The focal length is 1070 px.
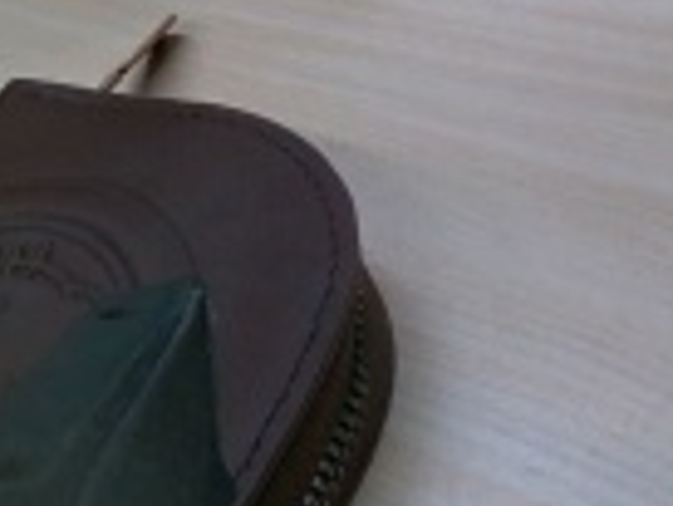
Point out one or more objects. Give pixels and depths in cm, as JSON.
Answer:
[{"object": "brown leather zip pouch", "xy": [41, 228], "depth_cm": 16.3}]

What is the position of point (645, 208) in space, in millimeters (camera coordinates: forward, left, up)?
(165, -49, 7)

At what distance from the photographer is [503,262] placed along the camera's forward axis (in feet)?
0.549

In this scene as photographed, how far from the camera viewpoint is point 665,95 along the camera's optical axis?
17.6 cm

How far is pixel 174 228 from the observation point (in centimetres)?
15.6

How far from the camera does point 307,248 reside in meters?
0.147

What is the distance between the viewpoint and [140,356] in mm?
86

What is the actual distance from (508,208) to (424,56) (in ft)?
0.130

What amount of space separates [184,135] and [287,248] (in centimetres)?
3.0

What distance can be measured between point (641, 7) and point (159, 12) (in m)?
0.098

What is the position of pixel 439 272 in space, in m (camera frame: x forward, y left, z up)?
(0.170, -0.017, -0.003)

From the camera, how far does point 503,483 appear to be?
147 mm

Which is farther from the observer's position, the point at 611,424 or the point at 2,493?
the point at 611,424

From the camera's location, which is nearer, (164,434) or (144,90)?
(164,434)

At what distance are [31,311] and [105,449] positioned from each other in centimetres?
8.3

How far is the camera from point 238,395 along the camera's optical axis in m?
0.136

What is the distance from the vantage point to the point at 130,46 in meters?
0.222
